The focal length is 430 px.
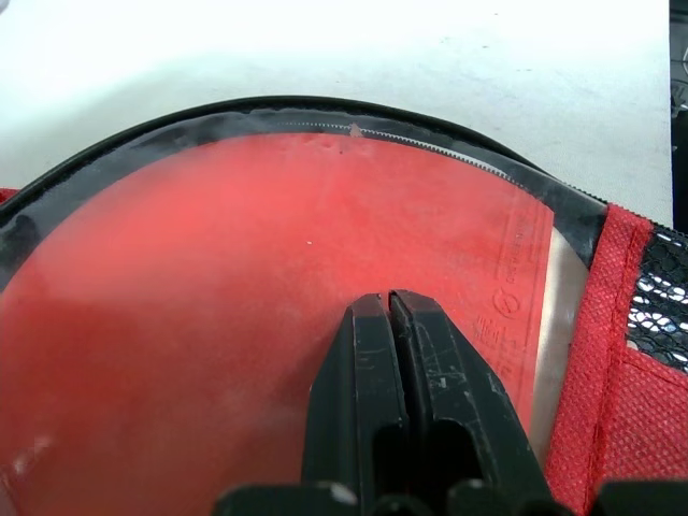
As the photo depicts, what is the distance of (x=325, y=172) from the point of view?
0.133 metres

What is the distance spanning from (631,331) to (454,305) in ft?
0.144

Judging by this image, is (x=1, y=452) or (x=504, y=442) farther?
(x=1, y=452)

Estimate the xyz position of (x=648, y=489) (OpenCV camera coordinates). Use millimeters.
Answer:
(34, 26, 47)

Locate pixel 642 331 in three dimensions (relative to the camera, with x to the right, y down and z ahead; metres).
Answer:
(0.074, 0.018, 0.104)

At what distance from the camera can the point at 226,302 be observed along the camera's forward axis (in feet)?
0.356

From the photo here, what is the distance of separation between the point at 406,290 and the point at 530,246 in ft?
0.144

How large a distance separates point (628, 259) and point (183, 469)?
12.3cm

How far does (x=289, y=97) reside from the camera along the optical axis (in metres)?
0.155

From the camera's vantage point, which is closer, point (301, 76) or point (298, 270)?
point (298, 270)

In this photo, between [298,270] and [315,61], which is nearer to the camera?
[298,270]

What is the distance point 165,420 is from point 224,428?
1.3 centimetres

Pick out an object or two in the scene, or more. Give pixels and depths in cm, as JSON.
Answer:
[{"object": "paddle", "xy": [214, 323], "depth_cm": 10.5}]

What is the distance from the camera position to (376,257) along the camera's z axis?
11.6 cm

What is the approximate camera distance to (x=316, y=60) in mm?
202

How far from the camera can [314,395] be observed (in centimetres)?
6.9

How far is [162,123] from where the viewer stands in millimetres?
149

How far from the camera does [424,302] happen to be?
90 mm
